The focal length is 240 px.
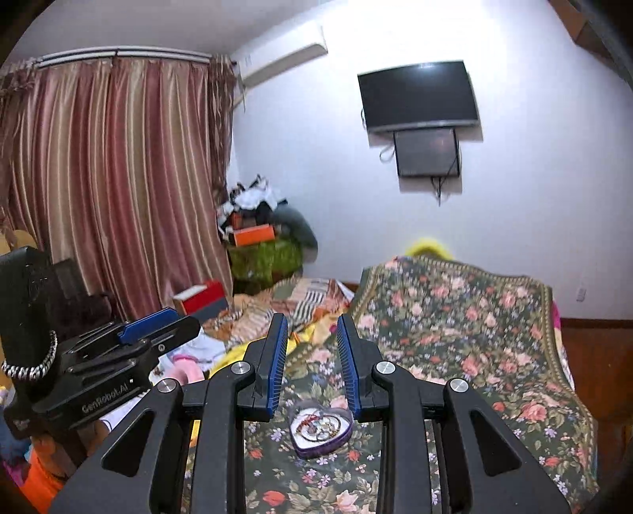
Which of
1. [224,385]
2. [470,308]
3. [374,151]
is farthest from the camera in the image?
[374,151]

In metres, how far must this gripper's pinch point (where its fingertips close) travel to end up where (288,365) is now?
0.42

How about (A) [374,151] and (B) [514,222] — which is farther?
(A) [374,151]

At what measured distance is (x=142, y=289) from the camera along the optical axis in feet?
4.74

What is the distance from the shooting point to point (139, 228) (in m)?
1.45

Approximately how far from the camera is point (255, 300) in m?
1.16

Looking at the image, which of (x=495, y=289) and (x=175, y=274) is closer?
(x=495, y=289)

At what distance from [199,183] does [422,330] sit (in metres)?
1.87

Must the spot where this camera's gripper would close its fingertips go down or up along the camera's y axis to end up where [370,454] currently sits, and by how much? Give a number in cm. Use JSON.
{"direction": "down", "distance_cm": 25.4}

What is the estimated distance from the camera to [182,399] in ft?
0.20

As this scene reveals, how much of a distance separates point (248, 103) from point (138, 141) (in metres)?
1.08

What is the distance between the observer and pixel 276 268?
1.77 metres

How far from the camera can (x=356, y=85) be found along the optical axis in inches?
53.40

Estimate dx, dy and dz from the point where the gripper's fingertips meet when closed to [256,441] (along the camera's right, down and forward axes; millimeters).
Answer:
(-87, 259, 186)

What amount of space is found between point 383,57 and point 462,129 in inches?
28.62

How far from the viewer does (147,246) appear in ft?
4.92

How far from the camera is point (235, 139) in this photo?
2118 mm

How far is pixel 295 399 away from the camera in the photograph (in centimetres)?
39.7

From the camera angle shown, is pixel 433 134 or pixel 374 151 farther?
pixel 374 151

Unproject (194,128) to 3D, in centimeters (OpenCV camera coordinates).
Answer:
(-98.0, -114.7, 171.9)

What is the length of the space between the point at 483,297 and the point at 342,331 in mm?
778

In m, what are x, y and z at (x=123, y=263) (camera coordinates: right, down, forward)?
(-1.278, 0.013, 1.335)

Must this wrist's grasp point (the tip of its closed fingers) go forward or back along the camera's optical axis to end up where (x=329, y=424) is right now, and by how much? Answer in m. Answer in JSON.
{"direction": "forward", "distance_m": 0.189}

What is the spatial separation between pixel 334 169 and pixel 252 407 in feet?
5.83

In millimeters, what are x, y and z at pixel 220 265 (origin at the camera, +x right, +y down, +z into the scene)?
(-706, 33, 1870)

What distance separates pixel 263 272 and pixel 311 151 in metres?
0.97

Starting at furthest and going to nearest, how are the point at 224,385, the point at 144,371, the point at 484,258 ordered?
the point at 484,258, the point at 144,371, the point at 224,385
